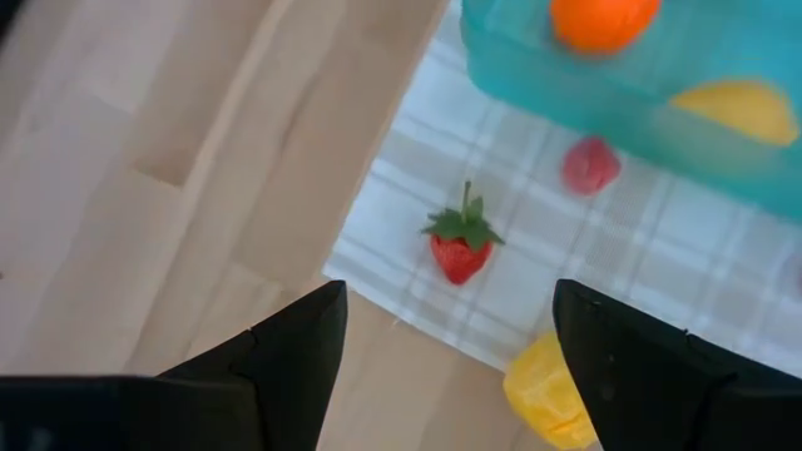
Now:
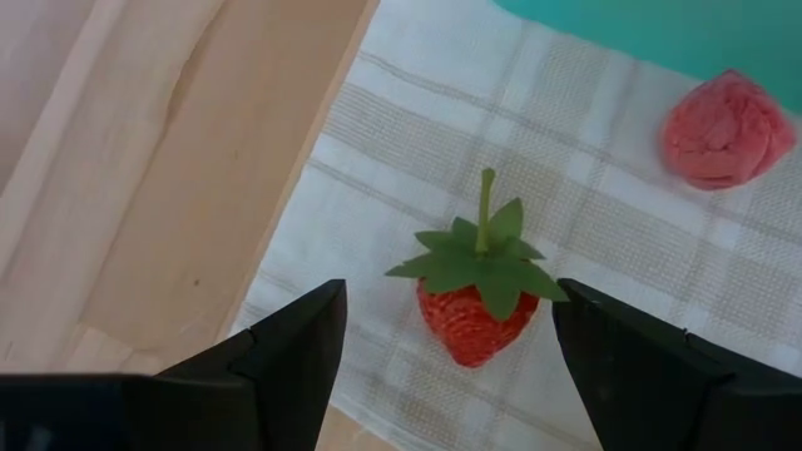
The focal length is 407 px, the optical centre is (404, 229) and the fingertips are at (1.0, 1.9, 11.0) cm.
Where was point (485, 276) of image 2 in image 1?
[467, 233]
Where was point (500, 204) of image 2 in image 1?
[473, 199]
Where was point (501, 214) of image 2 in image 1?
[473, 204]
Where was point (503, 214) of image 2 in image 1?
[474, 204]
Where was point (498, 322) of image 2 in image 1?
[473, 258]
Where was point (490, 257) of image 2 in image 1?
[469, 226]
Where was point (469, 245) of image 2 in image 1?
[457, 219]
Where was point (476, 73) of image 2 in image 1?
[464, 126]
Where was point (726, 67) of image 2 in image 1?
[592, 133]
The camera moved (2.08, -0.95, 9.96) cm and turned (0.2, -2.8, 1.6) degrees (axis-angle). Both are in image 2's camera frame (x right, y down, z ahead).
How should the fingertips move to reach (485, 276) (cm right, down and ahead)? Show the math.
Match in image 1: (467, 233)
Lens distortion: small
Corrected for the turn = (467, 233) rotated by (-0.2, 2.8, -1.6) degrees = (488, 232)
Disparity in y = 232 - 276 = -44 px
Pixels from centre = 232 - 229 = 3 px
Depth = (focal length * move down - pixels from centre * move ahead) / disparity = (407 * (-0.95) - 3 * 9.96) / (-44) = (-386.65 - 29.88) / (-44) = -416.53 / (-44) = 9.5 cm
Right of the camera = (x - centre x) * depth / focal length = (485 - 404) * 9.5 / 407 = 1.9 cm
Down from the camera = (y - centre y) * depth / focal length = (276 - 229) * 9.5 / 407 = 1.1 cm
Offset = (right, down, depth) - fingertips = (1.9, 1.1, 9.5) - (1.0, 1.9, 11.0) = (0.9, -0.8, -1.5) cm
Between the fingers? maybe
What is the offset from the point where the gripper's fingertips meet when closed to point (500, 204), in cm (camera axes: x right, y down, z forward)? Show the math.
Match in image 1: (473, 199)
Lens distortion: small
Corrected for the turn = (473, 199) rotated by (-0.2, 2.8, -1.6) degrees = (493, 198)
Disparity in x = 493 - 500 = -7 px, too small to triangulate
Depth by eye ~ 12.2 cm
Right of the camera = (x - centre x) * depth / focal length = (500 - 404) * 12.2 / 407 = 2.9 cm
Down from the camera = (y - centre y) * depth / focal length = (204 - 229) * 12.2 / 407 = -0.7 cm
Offset = (right, down, depth) - fingertips = (2.9, -0.7, 12.2) - (1.0, 1.9, 11.0) = (1.9, -2.6, 1.2) cm
Between the fingers? no
